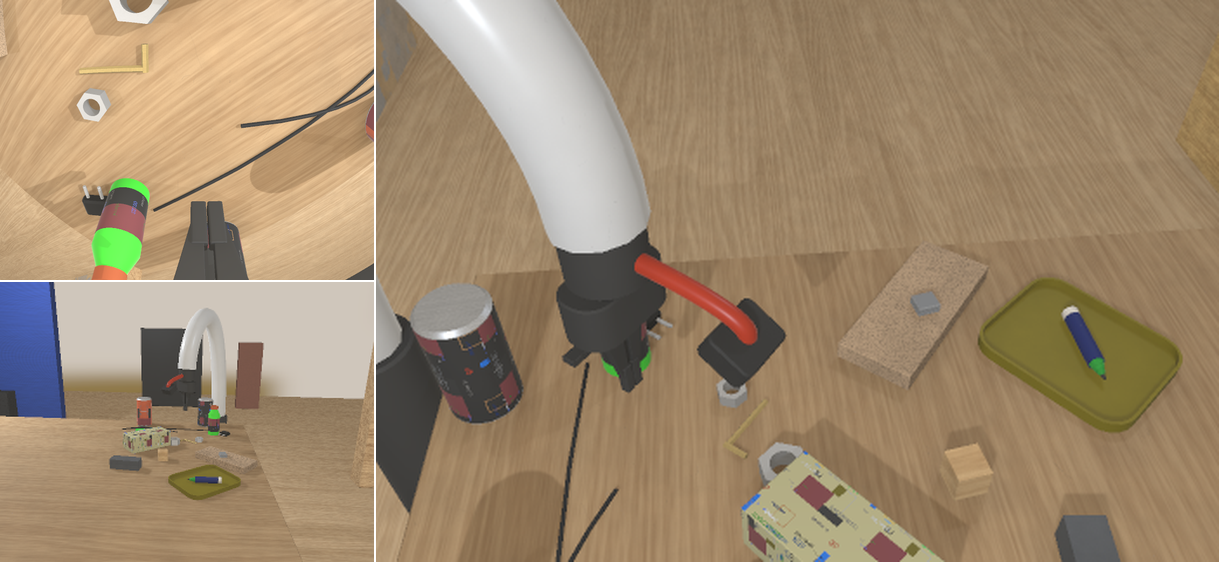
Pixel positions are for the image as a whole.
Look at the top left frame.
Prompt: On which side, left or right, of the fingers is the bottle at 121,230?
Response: left

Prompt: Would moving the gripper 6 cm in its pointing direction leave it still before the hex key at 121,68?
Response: yes

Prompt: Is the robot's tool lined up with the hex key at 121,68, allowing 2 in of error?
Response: no

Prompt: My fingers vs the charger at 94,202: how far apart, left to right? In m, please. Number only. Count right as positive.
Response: -0.123

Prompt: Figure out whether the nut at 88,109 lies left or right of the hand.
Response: left

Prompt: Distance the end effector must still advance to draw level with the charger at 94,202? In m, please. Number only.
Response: 0.083

